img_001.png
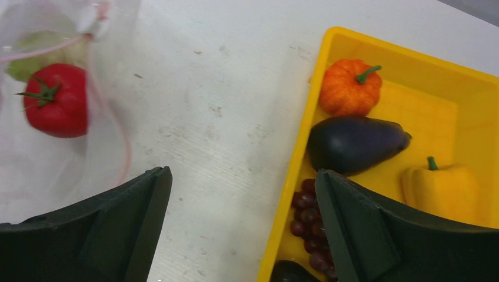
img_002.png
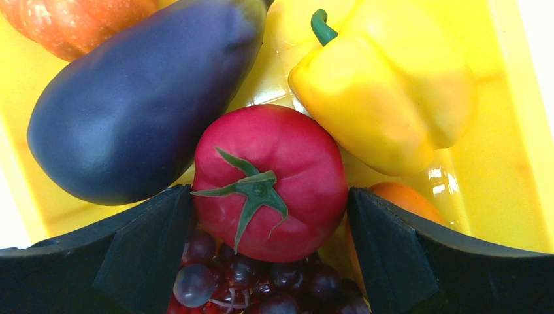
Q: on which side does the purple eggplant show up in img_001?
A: Right
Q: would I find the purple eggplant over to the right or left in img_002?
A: Left
